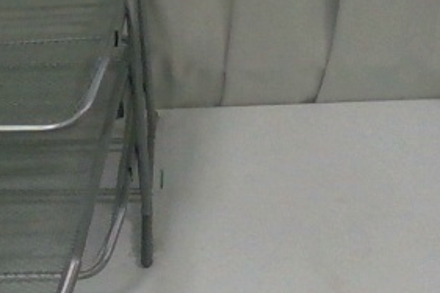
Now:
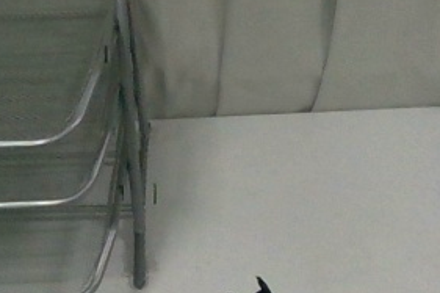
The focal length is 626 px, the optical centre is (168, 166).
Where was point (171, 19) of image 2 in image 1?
[179, 10]
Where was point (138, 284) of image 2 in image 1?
[145, 263]
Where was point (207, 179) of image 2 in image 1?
[212, 165]
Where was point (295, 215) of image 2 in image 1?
[298, 200]
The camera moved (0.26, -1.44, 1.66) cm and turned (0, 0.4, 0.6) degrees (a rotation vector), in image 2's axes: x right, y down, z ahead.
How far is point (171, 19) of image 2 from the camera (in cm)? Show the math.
In image 1: (179, 10)
Lens distortion: small
With the camera's turn undone = (179, 10) rotated by (0, -0.4, -0.6) degrees = (173, 10)
Disparity in y = 10 − 19 = -9 px, too small to triangulate
Estimated depth ≈ 68.9 cm
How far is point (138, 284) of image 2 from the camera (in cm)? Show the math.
In image 1: (145, 263)
Lens distortion: small
With the camera's turn undone = (145, 263) rotated by (0, -0.4, -0.6) degrees = (142, 263)
Disparity in y = 263 − 284 = -21 px
Pixels from centre = 263 − 166 = 97 px
Depth = (focal length × move down − pixels from centre × move ahead) / disparity = (626 × (-1.44) − 97 × 1.66) / (-21) = (-901.44 − 161.02) / (-21) = -1062.46 / (-21) = 50.6 cm
